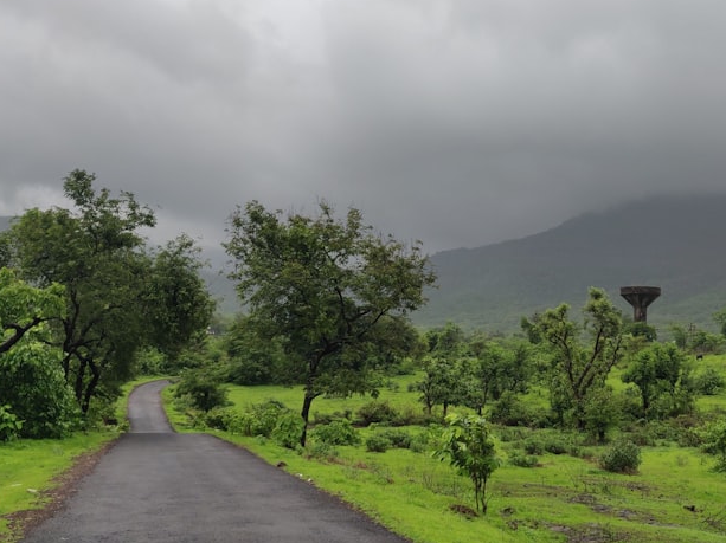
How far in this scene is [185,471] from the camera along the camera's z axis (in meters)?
23.8

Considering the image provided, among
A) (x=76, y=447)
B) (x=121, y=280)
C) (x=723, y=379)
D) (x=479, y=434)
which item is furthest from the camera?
(x=723, y=379)

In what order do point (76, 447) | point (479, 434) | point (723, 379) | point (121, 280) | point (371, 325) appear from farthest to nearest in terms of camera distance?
point (723, 379)
point (121, 280)
point (371, 325)
point (76, 447)
point (479, 434)

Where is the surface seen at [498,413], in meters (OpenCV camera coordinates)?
(12.72, 13.44, 56.84)

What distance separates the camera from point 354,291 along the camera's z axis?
120 ft

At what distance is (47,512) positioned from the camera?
15642 millimetres

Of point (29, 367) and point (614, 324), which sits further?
point (614, 324)

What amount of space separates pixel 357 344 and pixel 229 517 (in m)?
22.9

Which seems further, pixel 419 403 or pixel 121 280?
pixel 419 403

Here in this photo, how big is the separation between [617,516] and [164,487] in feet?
48.6

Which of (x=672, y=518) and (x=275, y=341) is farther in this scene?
(x=275, y=341)

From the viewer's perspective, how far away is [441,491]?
22.5 metres

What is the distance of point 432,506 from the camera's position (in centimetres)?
1858

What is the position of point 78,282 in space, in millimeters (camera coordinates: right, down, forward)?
(-18271, 890, 43761)

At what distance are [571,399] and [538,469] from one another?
66.0ft

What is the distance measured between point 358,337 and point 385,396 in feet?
119

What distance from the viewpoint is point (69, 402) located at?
36255mm

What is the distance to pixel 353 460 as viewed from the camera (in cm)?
3004

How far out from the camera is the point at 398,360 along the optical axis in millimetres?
43848

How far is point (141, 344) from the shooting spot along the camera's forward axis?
157ft

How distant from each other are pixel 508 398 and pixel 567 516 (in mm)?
38838

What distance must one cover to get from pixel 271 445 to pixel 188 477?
1266 centimetres

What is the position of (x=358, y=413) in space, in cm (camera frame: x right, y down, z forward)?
(-31, 1376, 5974)
